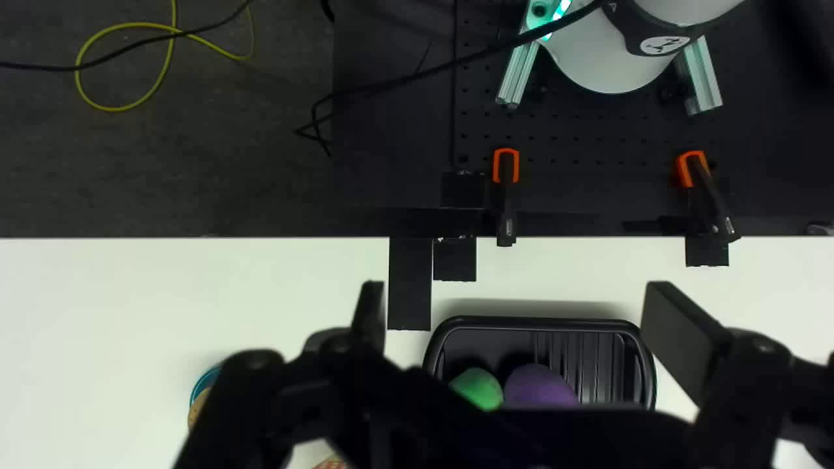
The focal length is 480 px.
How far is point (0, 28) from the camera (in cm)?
138.5
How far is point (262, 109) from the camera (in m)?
1.385
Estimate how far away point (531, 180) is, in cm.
55.1
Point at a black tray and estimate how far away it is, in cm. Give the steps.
Pixel: (591, 349)
Opposite edges: (427, 347), (653, 366)
Size in pixels = sqrt((653 - 427)^2 + (366 - 347)^2) = 227 px
True size ≈ 25.1 cm
Distance = focal length * true size / size in pixels = 480 * 25.1 / 227 = 53.1 cm
